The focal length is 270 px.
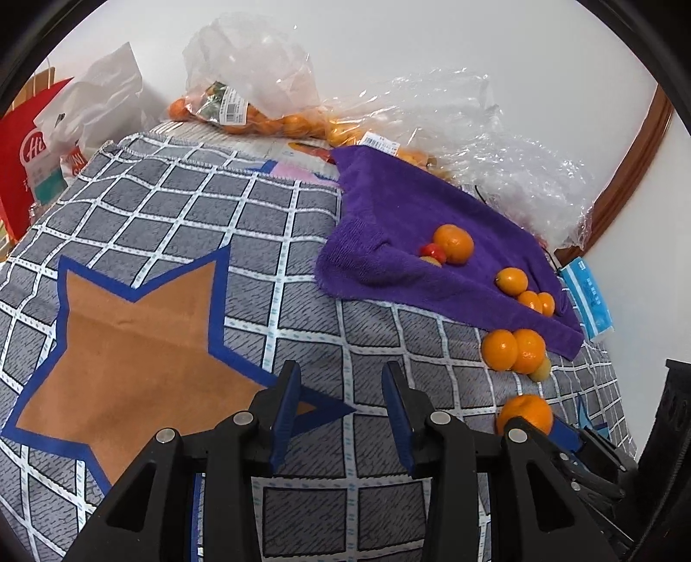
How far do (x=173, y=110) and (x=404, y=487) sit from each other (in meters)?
0.463

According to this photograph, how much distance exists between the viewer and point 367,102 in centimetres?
30.7

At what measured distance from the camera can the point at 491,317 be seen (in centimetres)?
19.7

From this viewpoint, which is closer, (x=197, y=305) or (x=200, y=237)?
(x=197, y=305)

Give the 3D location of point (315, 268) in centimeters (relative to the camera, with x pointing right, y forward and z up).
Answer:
(-1.5, 15.9, 1.9)

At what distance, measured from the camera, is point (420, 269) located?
16.7 centimetres

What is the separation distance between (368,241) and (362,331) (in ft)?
0.180

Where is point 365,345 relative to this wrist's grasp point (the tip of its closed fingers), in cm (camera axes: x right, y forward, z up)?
(1.5, 2.5, 0.8)

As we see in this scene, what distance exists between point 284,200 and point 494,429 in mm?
246

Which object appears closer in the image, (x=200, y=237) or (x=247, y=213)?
(x=200, y=237)

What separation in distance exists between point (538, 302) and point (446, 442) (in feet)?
0.817

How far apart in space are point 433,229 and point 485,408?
196mm

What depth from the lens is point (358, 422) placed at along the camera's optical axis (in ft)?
0.403

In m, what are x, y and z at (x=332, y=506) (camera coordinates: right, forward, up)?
(-0.004, 0.091, -0.090)

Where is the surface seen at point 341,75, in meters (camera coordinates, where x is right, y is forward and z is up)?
(0.001, 0.317, 0.367)

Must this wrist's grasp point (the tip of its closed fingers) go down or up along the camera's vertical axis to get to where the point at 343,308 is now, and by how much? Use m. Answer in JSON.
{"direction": "up", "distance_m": 0.030}

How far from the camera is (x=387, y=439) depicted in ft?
0.399

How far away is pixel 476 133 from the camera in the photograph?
1.086 feet

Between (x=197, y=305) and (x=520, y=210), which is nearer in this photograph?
(x=197, y=305)

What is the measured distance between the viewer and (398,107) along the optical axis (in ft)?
1.010

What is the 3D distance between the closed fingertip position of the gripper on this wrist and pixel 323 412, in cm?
2.3

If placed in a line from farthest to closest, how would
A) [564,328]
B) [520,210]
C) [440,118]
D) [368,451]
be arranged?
[520,210] → [440,118] → [564,328] → [368,451]

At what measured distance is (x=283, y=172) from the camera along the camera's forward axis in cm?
24.4

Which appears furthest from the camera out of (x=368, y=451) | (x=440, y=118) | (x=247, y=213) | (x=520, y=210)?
(x=520, y=210)

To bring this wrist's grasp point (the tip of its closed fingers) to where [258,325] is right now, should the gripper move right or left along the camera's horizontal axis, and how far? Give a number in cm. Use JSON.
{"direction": "left", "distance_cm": 4.4}

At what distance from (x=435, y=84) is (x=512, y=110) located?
0.207m

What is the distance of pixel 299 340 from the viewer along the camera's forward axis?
0.462ft
